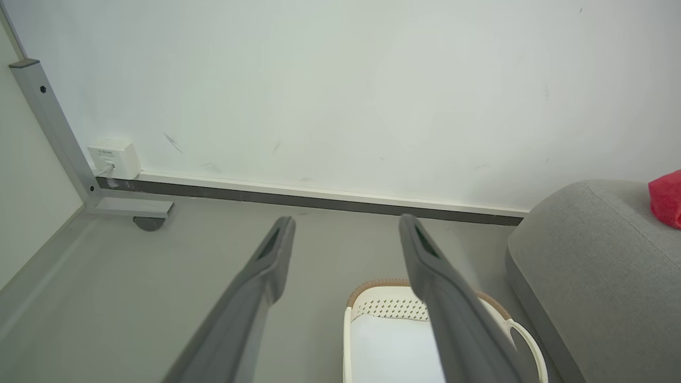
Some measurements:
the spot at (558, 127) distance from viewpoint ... 674 mm.
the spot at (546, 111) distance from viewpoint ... 645 mm.
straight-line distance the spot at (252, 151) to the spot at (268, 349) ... 476 mm.
